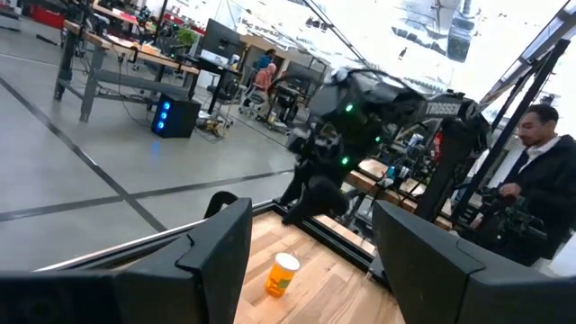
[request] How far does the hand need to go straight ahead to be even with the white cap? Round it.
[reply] 33 cm.
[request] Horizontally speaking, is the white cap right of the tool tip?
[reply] no
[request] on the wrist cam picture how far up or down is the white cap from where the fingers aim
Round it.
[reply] 28 cm down in the tool frame.
